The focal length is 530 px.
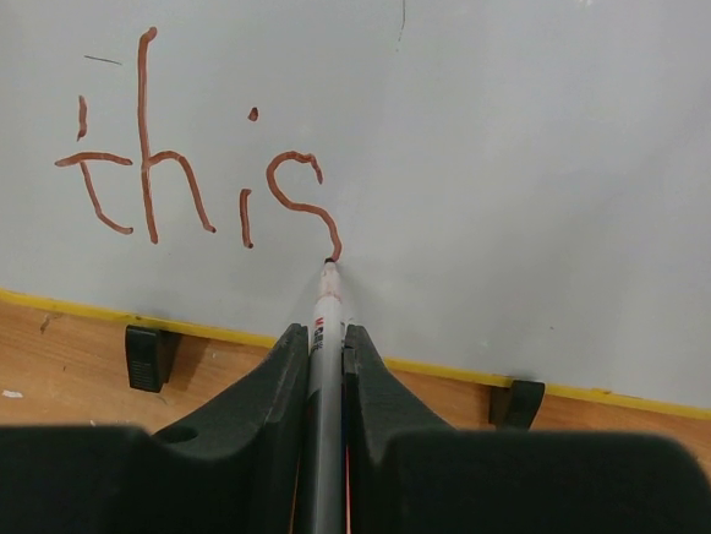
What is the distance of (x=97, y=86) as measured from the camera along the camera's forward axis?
0.161 metres

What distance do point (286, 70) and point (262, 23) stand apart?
1.4 cm

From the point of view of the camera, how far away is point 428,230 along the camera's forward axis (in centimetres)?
18.5

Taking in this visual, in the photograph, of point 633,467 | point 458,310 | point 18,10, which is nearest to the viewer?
point 633,467

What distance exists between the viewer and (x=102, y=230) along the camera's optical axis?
191mm

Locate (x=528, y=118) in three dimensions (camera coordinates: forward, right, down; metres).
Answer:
(0.160, 0.053, -0.045)

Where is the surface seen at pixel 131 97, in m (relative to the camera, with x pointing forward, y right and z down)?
(0.162, -0.070, -0.053)

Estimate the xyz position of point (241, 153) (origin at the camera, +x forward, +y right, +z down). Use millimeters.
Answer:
(172, -37, -37)

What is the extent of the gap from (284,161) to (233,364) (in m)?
0.110

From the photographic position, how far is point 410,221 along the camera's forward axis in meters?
0.183

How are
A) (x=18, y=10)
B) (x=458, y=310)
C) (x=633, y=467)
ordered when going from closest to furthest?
(x=633, y=467)
(x=18, y=10)
(x=458, y=310)

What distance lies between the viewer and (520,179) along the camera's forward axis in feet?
0.564

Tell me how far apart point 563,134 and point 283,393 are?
0.121 m

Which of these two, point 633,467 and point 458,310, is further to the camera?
point 458,310

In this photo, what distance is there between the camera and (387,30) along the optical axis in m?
0.148

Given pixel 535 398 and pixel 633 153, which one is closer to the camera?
pixel 633 153

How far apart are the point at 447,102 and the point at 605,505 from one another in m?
0.143

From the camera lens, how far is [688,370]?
216mm

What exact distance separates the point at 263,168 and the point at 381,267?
2.18 inches

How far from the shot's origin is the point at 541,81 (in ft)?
0.506

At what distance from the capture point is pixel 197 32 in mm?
151

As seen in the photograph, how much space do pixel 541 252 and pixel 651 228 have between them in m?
0.037
